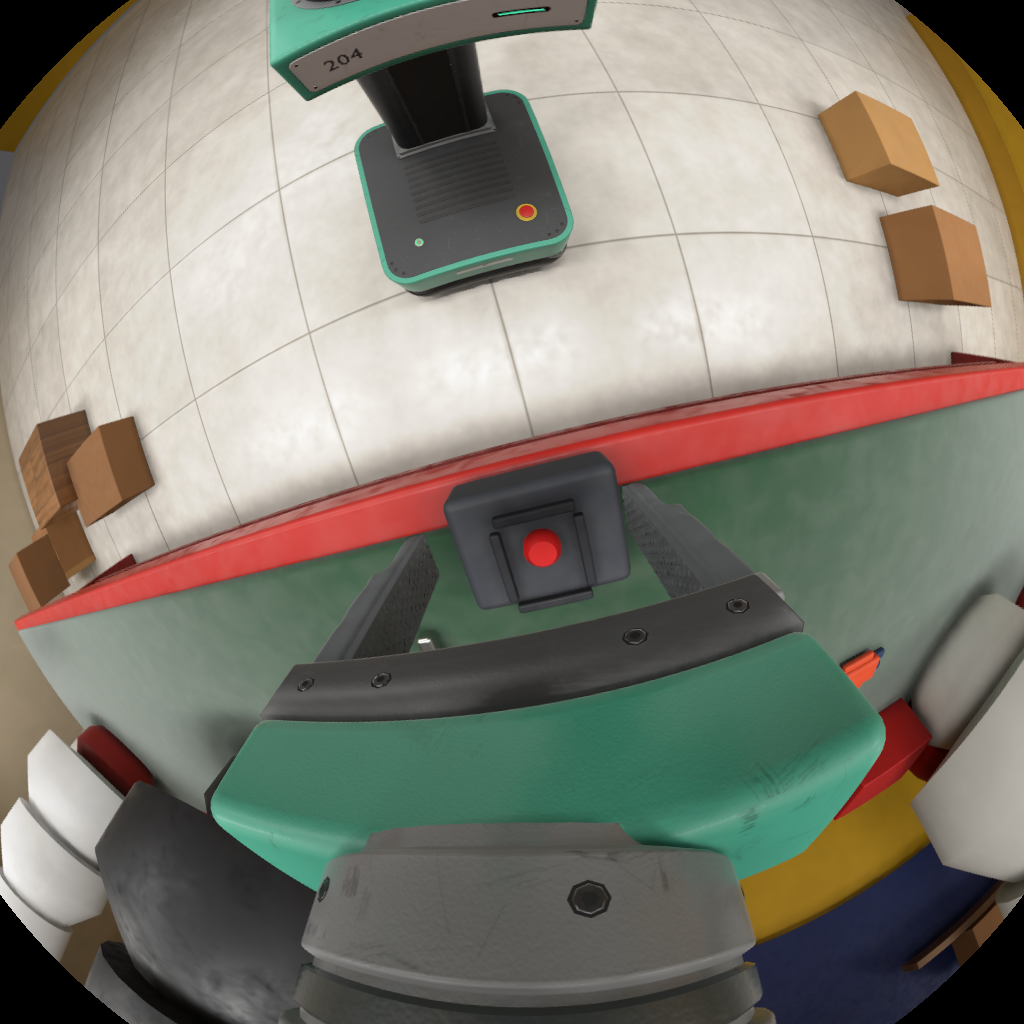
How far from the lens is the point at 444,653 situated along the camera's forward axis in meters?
0.07

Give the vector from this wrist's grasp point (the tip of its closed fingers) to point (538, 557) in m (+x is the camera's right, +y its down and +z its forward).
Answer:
(0.012, 0.022, 0.087)

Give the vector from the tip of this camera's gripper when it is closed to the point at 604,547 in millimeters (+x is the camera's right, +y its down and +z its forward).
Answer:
(63, 16, 99)

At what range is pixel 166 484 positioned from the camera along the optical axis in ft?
4.04

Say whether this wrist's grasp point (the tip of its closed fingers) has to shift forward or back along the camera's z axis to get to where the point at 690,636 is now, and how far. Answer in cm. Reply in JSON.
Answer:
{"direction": "back", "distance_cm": 12.6}

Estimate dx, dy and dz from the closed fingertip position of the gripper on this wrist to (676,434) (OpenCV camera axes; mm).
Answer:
(136, -78, 125)

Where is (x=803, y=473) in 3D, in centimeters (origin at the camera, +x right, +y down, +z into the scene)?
(29.1, -3.8, 30.7)

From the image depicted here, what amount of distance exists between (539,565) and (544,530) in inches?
1.00

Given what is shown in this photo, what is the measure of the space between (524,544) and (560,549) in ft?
0.09

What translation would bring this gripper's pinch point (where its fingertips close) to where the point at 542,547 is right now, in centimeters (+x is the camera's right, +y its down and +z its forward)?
(1.4, 1.5, 8.4)

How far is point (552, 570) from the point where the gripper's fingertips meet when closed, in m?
0.12

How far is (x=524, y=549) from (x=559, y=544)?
0.03 meters

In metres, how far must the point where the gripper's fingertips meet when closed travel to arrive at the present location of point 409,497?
0.18

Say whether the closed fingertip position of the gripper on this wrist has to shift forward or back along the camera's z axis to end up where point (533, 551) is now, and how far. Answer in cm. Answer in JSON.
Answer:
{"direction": "forward", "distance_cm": 8.6}

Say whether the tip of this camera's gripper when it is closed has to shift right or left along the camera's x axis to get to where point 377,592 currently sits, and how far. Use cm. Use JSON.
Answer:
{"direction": "left", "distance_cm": 5.7}

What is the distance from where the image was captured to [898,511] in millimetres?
317

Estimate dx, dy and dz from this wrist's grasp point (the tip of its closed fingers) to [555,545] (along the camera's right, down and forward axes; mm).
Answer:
(24, 13, 85)

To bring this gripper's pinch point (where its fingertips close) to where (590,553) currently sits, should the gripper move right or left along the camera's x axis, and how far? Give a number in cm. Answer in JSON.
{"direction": "right", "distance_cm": 5.0}

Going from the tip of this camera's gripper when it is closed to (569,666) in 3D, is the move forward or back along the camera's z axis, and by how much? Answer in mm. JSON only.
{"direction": "back", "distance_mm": 123}

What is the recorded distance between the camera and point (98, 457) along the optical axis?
95.7 cm
